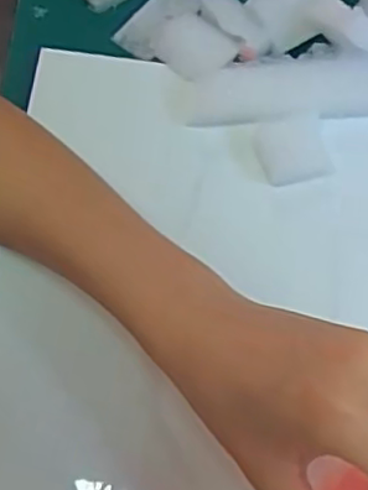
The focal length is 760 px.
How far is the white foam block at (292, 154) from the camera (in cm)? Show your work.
Endpoints: (257, 159), (323, 141)
Actual size ≈ 3.7 cm
Apparent size = √((323 − 257)² + (159 − 141)²) = 68 px
Distance from the camera = focal length × actual size ÷ apparent size = 760 × 3.7 ÷ 68 = 41.4 cm
